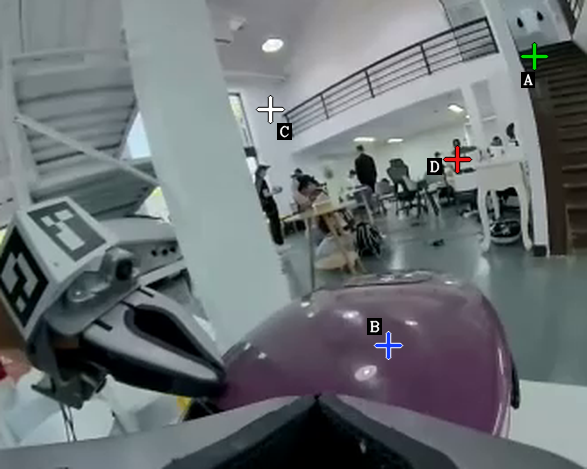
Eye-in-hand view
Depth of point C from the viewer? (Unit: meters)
7.4 meters
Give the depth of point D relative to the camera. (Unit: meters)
4.5 meters
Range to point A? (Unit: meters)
3.1 meters
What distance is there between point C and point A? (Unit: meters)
6.3 meters
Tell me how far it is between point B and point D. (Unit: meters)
5.4 meters
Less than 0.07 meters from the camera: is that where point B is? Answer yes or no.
No
